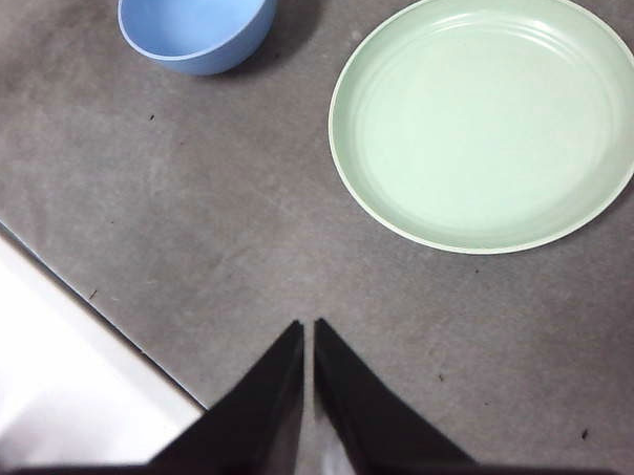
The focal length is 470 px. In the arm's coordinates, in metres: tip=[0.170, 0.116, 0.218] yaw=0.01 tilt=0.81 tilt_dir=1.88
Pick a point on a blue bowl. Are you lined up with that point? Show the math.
Blue bowl: at (198, 23)
Where the gripper would land if lowered straight down: (397, 385)
Gap right in the image ≈ -0.154 m
Gap up in the image ≈ 0.310 m
Image right, in the arm's axes = (cos(yaw), sin(yaw)) = (cos(0.01), sin(0.01)) = (1.000, 0.010)
Image up, in the arm's axes = (-sin(yaw), cos(yaw)) = (-0.010, 1.000)
Move = gap right × image right + gap up × image up = -0.154 × (1.000, 0.010) + 0.310 × (-0.010, 1.000) = (-0.157, 0.308) m
New position = tip + move = (0.170, 0.116) + (-0.157, 0.308) = (0.013, 0.424) m
Distance to move = √((-0.157)² + 0.308²) = 0.346 m
Lined up (within 0.02 m)? 0.346 ≥ 0.02, so no
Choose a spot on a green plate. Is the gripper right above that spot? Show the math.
Green plate: at (481, 117)
Where the gripper would land if lowered straight down: (397, 385)
Gap right in the image ≈ 0.072 m
Gap up in the image ≈ 0.180 m
Image right, in the arm's axes = (cos(yaw), sin(yaw)) = (cos(0.01), sin(0.01)) = (1.000, 0.010)
Image up, in the arm's axes = (-sin(yaw), cos(yaw)) = (-0.010, 1.000)
Move = gap right × image right + gap up × image up = 0.072 × (1.000, 0.010) + 0.180 × (-0.010, 1.000) = (0.070, 0.181) m
New position = tip + move = (0.170, 0.116) + (0.070, 0.181) = (0.240, 0.297) m
Distance to move = √(0.070² + 0.181²) = 0.194 m
Lined up (within 0.02 m)? 0.194 ≥ 0.02, so no
